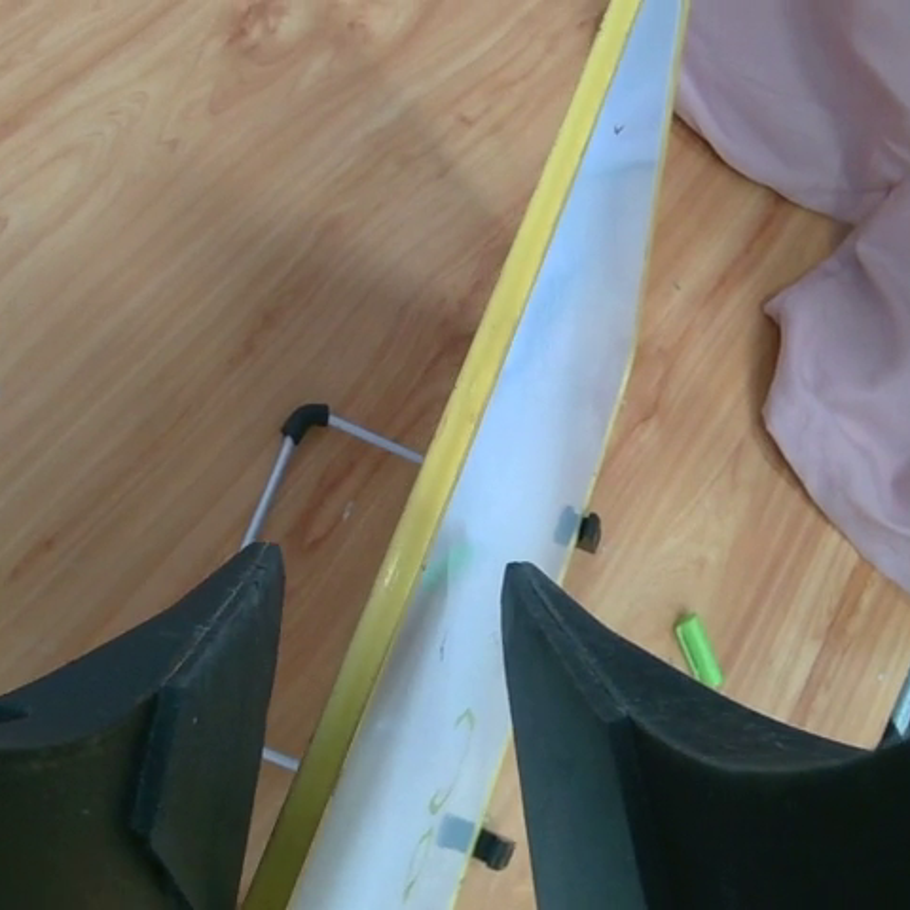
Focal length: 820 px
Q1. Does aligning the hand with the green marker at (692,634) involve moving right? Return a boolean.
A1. True

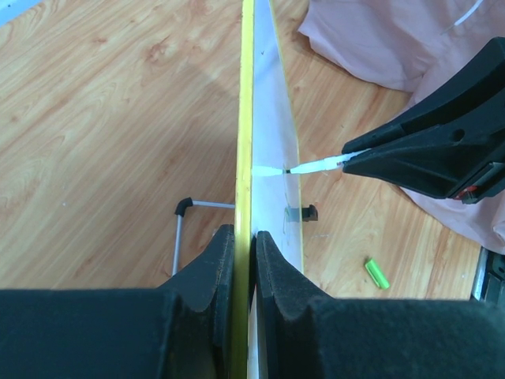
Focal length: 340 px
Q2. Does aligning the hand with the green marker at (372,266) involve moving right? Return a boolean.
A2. True

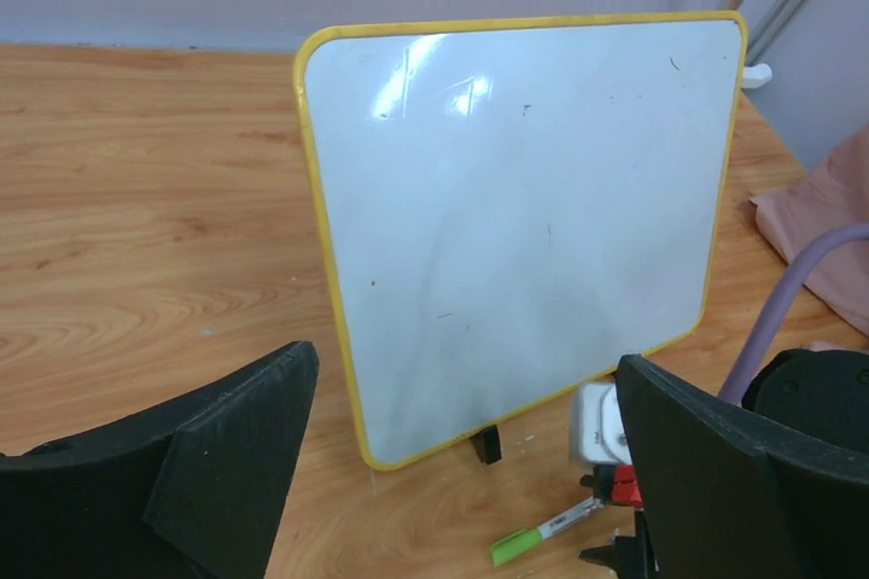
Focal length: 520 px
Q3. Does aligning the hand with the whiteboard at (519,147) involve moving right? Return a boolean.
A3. True

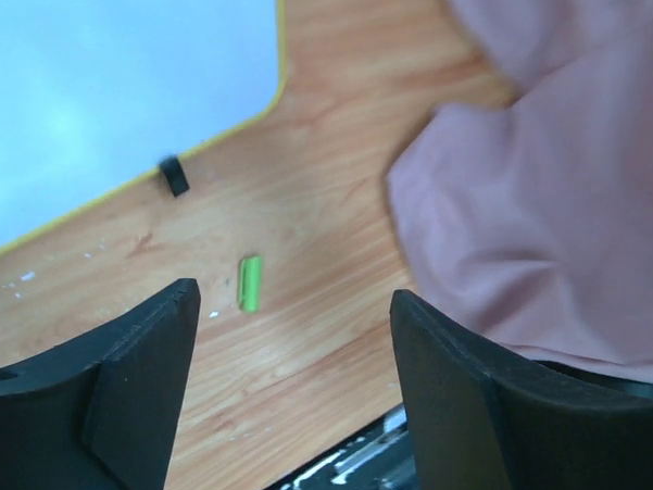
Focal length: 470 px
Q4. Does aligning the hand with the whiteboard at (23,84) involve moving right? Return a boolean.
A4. False

